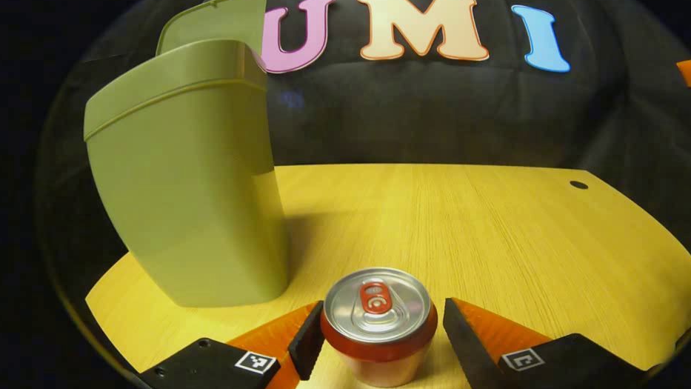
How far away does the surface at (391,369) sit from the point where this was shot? Somewhere near 0.095 m.
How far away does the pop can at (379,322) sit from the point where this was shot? Somewhere near 0.098 m.
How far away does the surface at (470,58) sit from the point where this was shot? Somewhere near 0.463 m.
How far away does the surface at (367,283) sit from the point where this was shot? Somewhere near 0.118 m.
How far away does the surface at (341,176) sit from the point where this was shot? Somewhere near 0.598 m.
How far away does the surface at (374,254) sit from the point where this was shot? Somewhere near 0.302 m.
